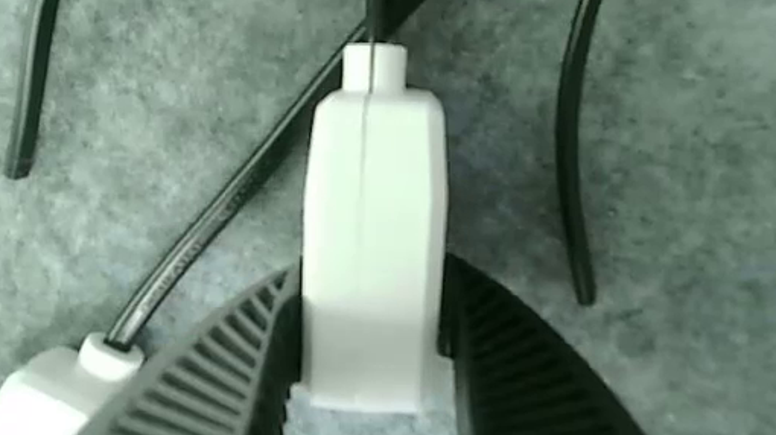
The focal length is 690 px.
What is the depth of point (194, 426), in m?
0.086
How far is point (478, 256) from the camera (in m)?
0.127
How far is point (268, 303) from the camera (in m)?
0.113
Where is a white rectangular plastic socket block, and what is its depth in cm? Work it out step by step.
Pixel: (372, 221)
Opposite edges: (304, 226), (445, 230)
Size in pixels = sqrt((445 - 304)^2 + (230 - 226)^2) = 141 px
True size: about 2.1 cm
Depth = focal length * true size / size in pixels = 690 * 2.1 / 141 = 10.3 cm
